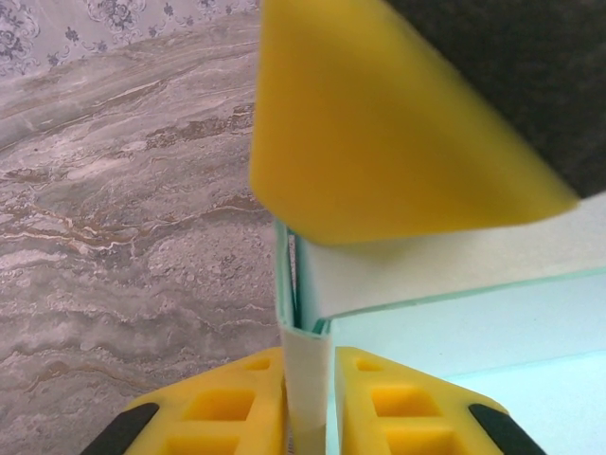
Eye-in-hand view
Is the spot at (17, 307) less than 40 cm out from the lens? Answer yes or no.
Yes.
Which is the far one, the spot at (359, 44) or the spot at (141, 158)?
The spot at (141, 158).
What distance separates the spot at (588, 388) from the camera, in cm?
13.3 cm.
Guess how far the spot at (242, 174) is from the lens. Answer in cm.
24.0 cm.
